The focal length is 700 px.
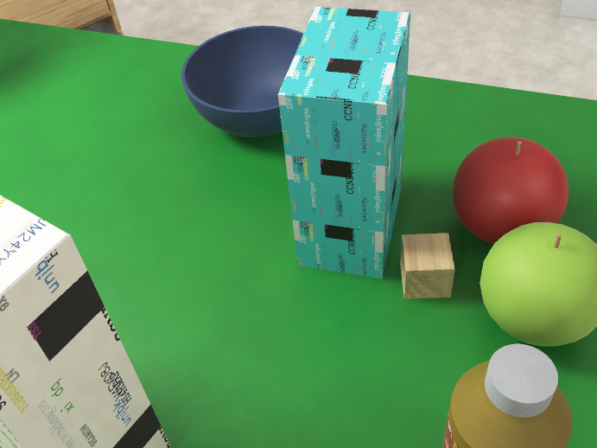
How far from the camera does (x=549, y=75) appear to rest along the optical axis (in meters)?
2.16

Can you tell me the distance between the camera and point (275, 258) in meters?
0.52

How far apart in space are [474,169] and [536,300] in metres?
0.11

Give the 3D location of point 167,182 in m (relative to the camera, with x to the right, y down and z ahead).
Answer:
(-0.110, -0.035, 0.585)

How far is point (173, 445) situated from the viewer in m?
0.43

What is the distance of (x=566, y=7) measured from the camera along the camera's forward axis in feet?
7.66

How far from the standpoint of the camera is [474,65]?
2.22 m

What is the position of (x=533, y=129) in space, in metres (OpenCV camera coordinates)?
(0.199, -0.080, 0.596)

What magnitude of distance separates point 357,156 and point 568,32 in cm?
214.7

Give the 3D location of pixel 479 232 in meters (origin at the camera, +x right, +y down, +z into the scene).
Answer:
(0.126, 0.006, 0.489)

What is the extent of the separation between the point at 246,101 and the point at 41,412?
40.0 cm

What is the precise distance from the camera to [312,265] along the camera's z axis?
1.668 feet

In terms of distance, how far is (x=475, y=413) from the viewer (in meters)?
0.33

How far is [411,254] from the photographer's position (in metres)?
0.47

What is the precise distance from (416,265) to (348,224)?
0.174ft

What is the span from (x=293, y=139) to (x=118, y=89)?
1.049 ft

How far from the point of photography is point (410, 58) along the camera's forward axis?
227.0 cm

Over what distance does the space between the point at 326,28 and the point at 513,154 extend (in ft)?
0.50
